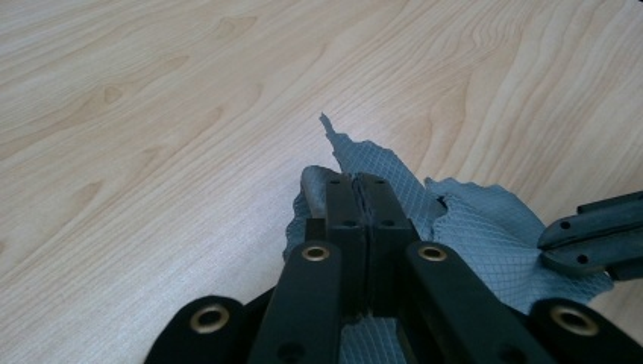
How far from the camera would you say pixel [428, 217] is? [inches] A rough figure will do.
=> Approx. 6 in.
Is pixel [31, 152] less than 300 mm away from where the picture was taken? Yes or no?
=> Yes.
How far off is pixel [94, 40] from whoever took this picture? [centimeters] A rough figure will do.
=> Approx. 24 cm.
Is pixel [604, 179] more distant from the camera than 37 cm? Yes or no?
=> No.
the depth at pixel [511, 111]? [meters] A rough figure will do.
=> Approx. 0.23 m.
